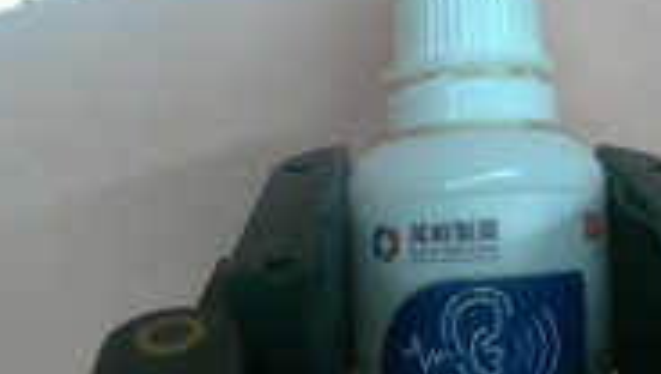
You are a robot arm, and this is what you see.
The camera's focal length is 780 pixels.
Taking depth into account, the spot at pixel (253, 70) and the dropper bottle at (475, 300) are 5.1 centimeters apart.
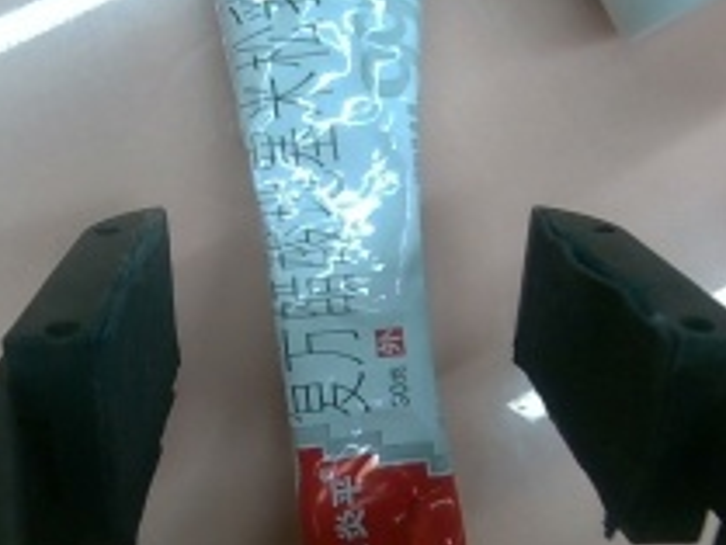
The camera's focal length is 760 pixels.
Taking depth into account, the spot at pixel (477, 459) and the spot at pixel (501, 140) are 5.0 centimeters apart.
